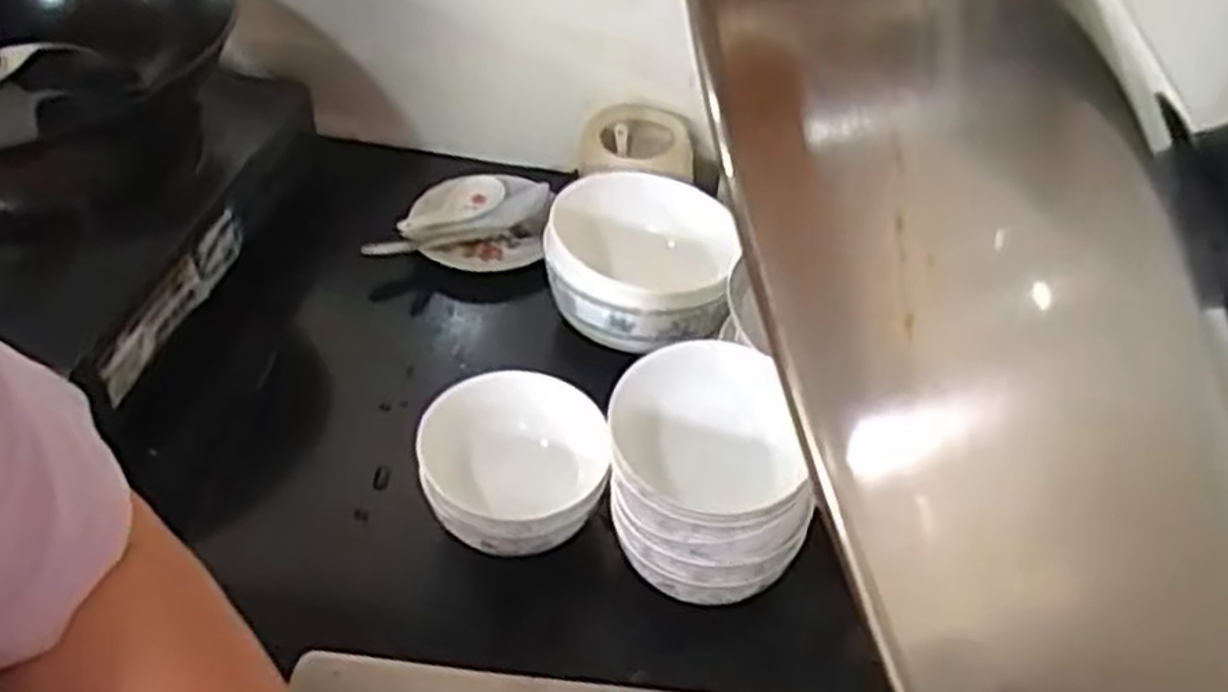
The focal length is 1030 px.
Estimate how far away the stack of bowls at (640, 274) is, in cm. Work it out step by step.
Opposite edges: (543, 253), (741, 253)
True size ~ 14.4 cm
Apparent size = 741 - 543 = 198 px
Depth = focal length * true size / apparent size = 1030 * 14.4 / 198 = 74.9 cm
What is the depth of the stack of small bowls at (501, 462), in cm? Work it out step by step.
Opposite edges: (415, 455), (611, 455)
True size ~ 11.8 cm
Apparent size = 611 - 415 = 196 px
Depth = focal length * true size / apparent size = 1030 * 11.8 / 196 = 62.0 cm
